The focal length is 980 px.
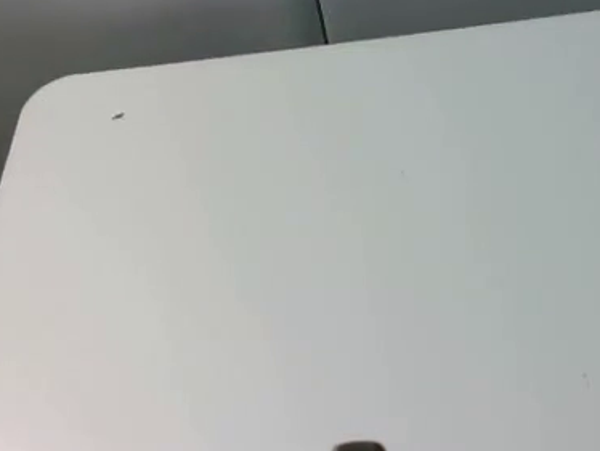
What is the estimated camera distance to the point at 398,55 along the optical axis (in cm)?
71.6

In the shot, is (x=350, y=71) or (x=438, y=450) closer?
(x=438, y=450)

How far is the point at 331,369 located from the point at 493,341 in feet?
0.305

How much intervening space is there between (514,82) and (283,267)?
21.1 cm

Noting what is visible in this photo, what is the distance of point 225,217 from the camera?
65.0 centimetres

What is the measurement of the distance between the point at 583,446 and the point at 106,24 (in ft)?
1.729

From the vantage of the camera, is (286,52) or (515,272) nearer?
(515,272)

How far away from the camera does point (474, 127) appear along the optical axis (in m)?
0.655

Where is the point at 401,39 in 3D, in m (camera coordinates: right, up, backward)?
(0.075, 0.138, -0.726)

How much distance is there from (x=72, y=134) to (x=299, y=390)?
0.292 metres

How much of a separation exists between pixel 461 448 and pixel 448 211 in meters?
0.164

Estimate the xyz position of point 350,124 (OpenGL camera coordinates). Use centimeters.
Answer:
(3.5, 7.0, -68.1)

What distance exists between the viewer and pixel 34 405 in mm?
583

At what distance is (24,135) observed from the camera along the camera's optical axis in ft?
2.445

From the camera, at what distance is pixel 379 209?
62.7 centimetres

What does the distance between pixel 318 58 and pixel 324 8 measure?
86 mm

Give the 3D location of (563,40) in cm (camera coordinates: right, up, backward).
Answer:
(18.7, 13.1, -68.8)

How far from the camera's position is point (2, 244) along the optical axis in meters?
0.675

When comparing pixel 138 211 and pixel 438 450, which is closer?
pixel 438 450

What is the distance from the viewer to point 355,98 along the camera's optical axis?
697 mm

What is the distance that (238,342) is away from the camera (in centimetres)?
58.2
